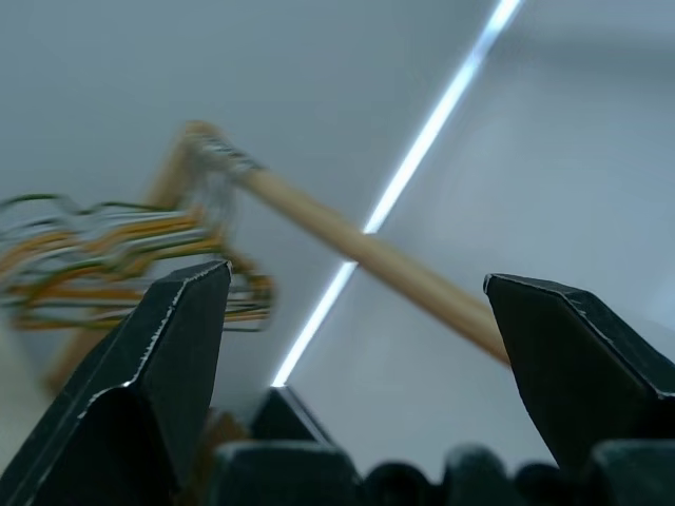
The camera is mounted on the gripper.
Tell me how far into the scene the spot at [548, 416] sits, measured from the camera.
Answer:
Maybe 80 mm.
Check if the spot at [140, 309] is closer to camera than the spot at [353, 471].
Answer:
no
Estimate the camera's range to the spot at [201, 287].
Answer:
81 mm from the camera.
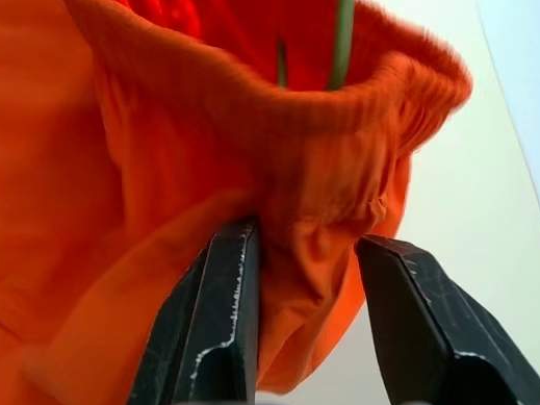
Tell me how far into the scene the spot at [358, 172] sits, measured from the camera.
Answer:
Maybe 83 mm.
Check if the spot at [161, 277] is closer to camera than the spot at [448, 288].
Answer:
no
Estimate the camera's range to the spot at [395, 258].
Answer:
76 mm from the camera.
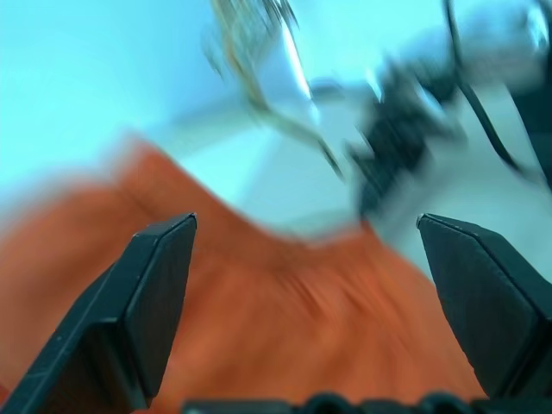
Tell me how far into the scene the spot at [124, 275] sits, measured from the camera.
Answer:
Maybe 67 mm.
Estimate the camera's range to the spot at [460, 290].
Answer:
83 mm from the camera.
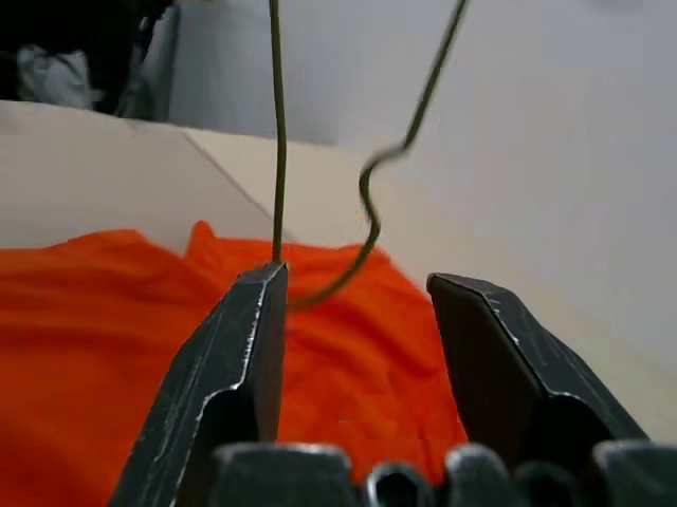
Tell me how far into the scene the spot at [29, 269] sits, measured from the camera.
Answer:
Maybe 269 mm.
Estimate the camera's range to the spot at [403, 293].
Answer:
385 mm from the camera.
